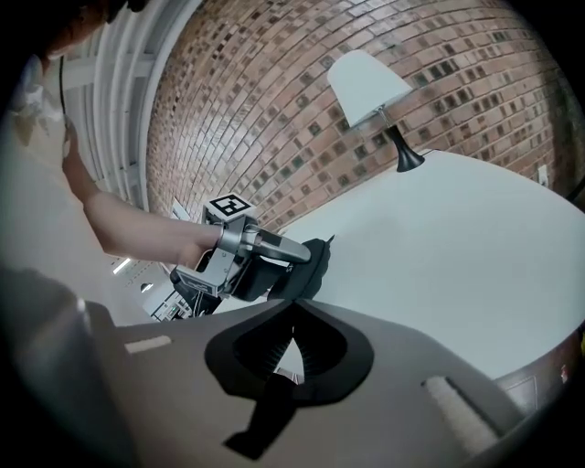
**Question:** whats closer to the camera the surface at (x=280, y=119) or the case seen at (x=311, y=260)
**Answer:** The case seen at (x=311, y=260)

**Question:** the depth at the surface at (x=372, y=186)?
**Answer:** 415 mm

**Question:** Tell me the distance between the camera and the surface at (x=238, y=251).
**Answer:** 198 mm

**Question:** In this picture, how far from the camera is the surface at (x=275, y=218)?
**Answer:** 796 mm

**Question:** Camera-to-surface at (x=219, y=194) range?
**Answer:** 867 mm

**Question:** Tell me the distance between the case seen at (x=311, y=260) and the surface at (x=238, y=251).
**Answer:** 111 mm

